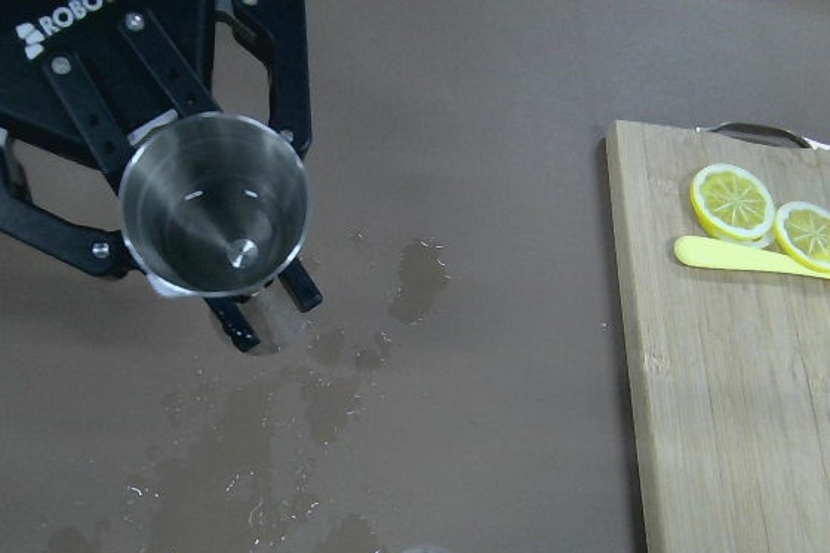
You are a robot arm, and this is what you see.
I'm about to grab the metal cup near (212, 191). How wide is it? Reply in plain English.
=> The span of the metal cup near (212, 191) from edge to edge is 0.049m.
